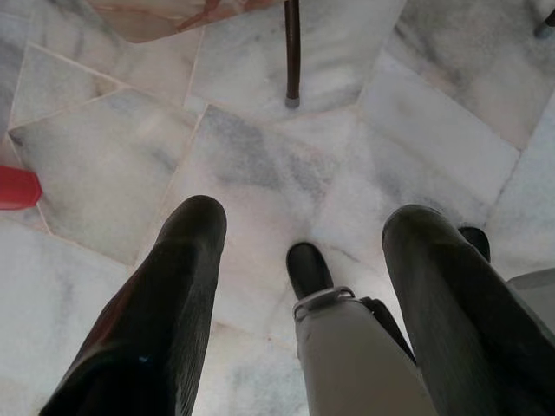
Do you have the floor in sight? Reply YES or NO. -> YES
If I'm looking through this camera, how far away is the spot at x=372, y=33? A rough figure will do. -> 643 millimeters
